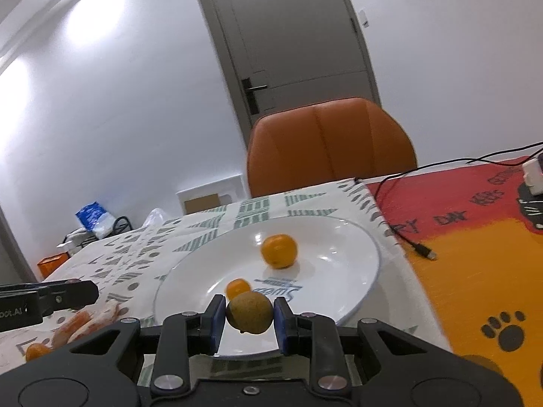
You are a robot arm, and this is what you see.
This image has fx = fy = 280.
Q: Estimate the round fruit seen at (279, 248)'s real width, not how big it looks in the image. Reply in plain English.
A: The span of the round fruit seen at (279, 248) from edge to edge is 3.7 cm.
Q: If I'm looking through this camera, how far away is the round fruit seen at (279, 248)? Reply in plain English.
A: The round fruit seen at (279, 248) sits 28.4 cm from the camera.
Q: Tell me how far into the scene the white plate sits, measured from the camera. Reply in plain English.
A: From where the picture was taken, the white plate is about 25.3 cm away.
